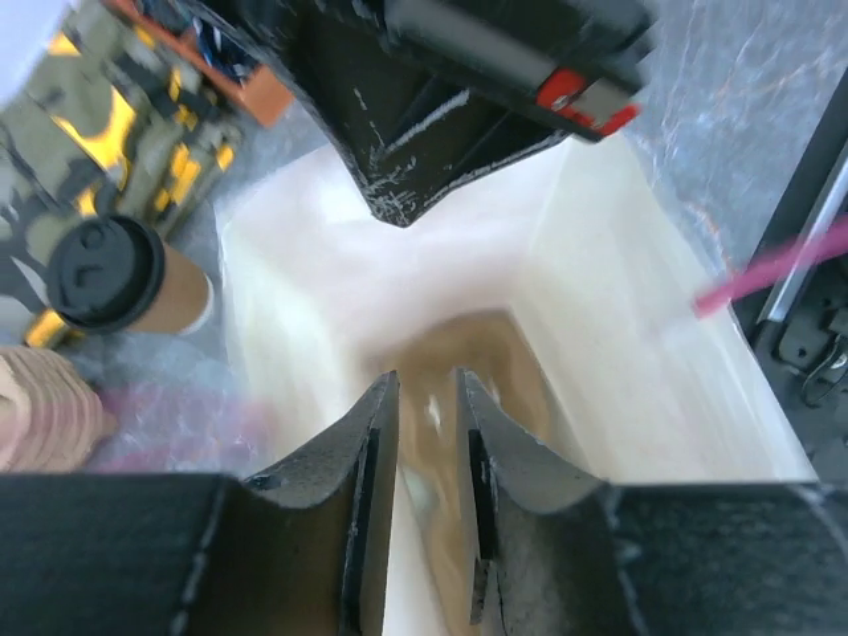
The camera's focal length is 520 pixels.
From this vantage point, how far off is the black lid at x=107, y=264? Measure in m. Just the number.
0.353

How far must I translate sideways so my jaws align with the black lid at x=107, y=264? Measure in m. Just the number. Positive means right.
-0.220

